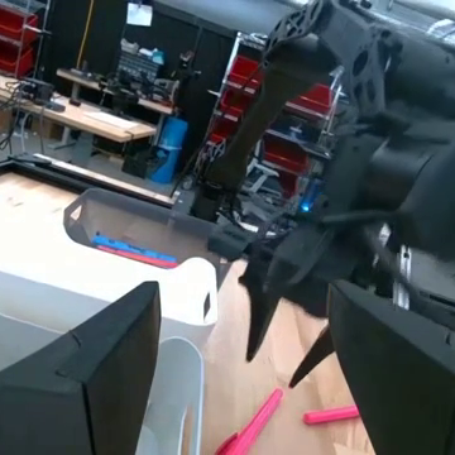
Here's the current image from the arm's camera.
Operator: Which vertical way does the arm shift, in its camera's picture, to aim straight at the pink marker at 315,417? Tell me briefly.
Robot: Should be down.
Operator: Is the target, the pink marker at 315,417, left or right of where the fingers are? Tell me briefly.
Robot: right
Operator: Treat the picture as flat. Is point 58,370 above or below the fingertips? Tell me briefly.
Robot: Point 58,370 appears below the fingertips in the picture.
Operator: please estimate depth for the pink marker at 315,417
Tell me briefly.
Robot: Maybe 37.8 centimetres.
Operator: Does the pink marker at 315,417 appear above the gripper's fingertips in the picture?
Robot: No.
